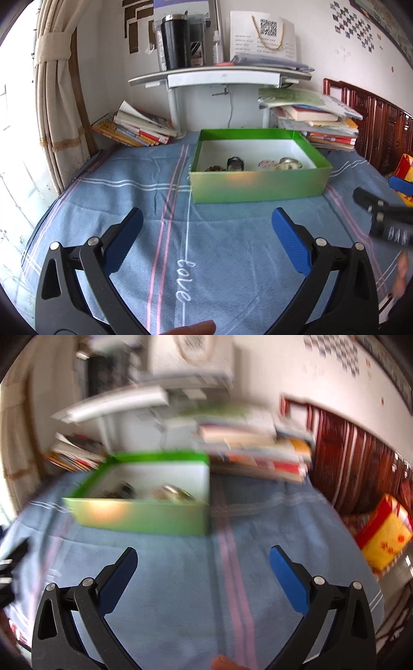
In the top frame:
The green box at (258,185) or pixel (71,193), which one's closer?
It looks like the green box at (258,185) is nearer.
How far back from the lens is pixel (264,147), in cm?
Approximately 42.9 cm.
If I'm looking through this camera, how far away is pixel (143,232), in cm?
About 24.4 cm from the camera.
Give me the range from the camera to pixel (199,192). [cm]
Close to 28.2 cm.
